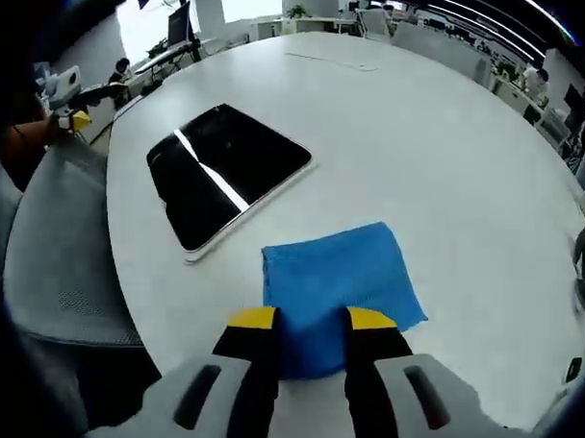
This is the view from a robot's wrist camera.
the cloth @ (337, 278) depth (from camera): 0.134 metres
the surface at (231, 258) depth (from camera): 0.163 metres
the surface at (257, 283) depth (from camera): 0.151 metres
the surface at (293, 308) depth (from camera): 0.124 metres
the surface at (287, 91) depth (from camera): 0.304 metres
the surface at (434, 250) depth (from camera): 0.147 metres
